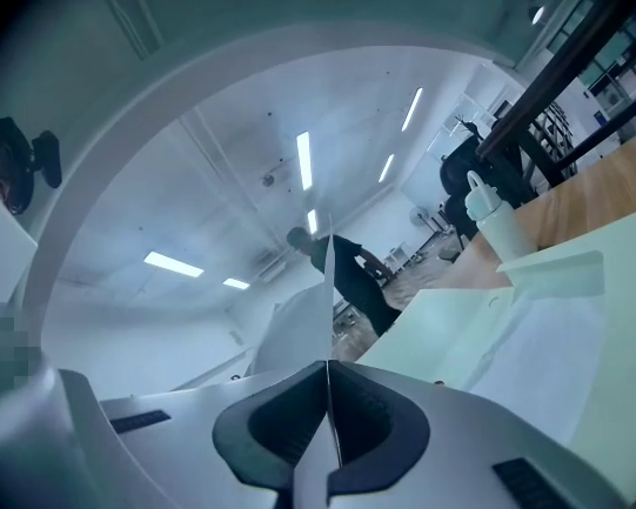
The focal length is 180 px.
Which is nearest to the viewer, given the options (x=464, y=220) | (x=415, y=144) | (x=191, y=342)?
(x=464, y=220)

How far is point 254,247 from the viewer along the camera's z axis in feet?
14.503

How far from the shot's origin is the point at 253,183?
10.198 ft

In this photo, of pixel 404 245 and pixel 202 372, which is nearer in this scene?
pixel 202 372

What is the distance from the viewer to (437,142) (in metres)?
3.882

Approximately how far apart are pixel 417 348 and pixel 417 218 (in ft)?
19.115

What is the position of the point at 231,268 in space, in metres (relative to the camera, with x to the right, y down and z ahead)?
(-2.244, 0.336, 4.352)

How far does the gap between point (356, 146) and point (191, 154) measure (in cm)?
339.1

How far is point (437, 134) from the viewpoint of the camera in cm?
374.1

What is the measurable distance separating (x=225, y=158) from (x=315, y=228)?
3.316 meters

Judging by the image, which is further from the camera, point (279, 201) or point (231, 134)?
point (279, 201)

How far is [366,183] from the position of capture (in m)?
5.293

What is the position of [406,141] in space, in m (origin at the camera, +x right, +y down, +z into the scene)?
(2.554, -3.442, 4.513)

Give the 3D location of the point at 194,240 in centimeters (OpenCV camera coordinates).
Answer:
(-235.0, -30.3, 305.8)

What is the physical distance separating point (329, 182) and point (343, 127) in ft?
4.503

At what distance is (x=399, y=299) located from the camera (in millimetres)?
3294

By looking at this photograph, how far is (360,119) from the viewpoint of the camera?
10.637 ft

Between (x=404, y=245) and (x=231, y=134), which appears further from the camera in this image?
(x=404, y=245)

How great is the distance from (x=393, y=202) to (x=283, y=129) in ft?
13.804

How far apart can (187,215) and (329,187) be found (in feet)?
10.639

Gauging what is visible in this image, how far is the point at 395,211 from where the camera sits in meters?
5.440

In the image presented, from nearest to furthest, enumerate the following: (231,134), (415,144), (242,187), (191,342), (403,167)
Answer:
(231,134) < (242,187) < (191,342) < (415,144) < (403,167)

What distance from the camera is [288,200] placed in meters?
3.994
